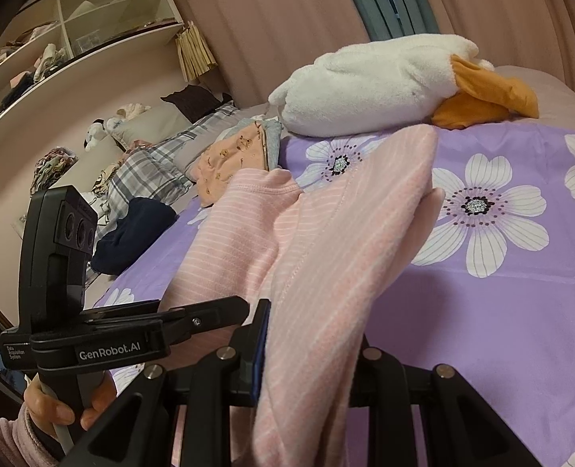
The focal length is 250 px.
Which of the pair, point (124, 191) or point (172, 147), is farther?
point (172, 147)

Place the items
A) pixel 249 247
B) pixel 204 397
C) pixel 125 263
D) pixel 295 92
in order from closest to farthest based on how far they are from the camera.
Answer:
pixel 204 397 < pixel 249 247 < pixel 295 92 < pixel 125 263

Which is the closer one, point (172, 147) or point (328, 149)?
point (328, 149)

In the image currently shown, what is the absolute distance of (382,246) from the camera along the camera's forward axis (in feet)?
0.250

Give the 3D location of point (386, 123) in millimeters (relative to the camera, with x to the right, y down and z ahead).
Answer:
(197, -228, 436)

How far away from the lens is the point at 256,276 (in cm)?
16.7

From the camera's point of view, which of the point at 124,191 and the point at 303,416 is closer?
the point at 303,416

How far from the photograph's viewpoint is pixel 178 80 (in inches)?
54.96

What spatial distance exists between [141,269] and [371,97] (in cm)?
68.8

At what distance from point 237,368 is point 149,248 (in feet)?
2.375

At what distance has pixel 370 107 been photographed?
16.30 inches

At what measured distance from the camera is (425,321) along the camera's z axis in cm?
19.7

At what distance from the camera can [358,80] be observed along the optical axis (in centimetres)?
39.5

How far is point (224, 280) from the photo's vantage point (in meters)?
0.165

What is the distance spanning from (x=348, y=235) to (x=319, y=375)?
0.053 m

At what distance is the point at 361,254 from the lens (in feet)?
0.260

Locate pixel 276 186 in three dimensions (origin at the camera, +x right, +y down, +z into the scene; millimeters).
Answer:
(-10, -40, 205)

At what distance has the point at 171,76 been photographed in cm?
135.9

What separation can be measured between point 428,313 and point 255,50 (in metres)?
1.608

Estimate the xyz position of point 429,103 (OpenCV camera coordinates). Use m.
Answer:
(0.265, -0.253, 0.359)

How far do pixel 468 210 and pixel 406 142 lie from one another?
0.882 ft

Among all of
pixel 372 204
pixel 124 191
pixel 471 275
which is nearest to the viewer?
pixel 372 204

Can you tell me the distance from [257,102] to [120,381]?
5.415ft
